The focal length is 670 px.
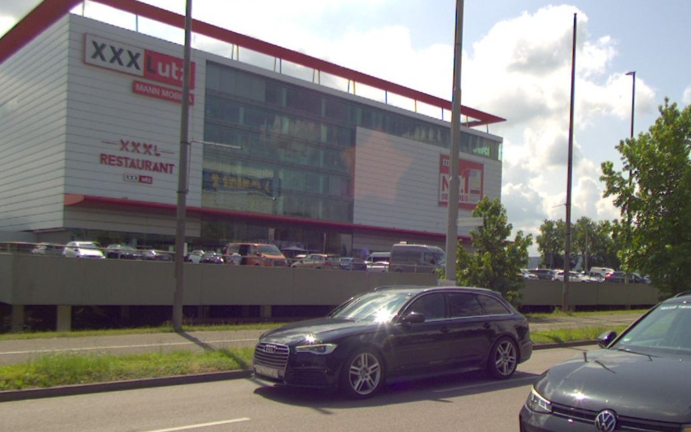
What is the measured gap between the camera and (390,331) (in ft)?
29.7

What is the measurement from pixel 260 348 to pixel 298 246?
6863cm

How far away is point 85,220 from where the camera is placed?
71.1 meters

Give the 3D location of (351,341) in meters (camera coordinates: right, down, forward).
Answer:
(0.08, 1.57, 8.49)

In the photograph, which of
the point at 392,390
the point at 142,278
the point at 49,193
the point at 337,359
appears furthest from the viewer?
the point at 49,193

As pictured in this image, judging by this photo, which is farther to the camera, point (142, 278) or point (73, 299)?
point (142, 278)

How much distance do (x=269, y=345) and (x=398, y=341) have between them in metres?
1.75

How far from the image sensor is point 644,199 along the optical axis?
111 feet

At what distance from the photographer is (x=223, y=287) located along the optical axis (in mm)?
21609

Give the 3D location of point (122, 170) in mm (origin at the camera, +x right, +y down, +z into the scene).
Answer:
(-24176, -4633, 74128)

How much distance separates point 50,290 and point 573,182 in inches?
732

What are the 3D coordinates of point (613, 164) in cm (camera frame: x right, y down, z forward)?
(1362, -246, 3382)

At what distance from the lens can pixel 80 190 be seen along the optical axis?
2796 inches

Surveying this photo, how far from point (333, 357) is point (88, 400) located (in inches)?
122

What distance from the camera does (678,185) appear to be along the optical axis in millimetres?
32176

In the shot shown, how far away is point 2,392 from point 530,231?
758 inches

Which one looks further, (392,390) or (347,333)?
(392,390)

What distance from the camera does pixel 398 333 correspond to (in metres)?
9.04

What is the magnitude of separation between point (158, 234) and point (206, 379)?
69409 millimetres

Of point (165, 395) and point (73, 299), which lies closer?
point (165, 395)

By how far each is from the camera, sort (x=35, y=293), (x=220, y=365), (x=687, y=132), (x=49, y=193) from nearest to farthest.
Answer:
(x=220, y=365) < (x=35, y=293) < (x=687, y=132) < (x=49, y=193)

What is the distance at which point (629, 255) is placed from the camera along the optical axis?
34.5m

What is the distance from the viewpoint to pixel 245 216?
77506 mm
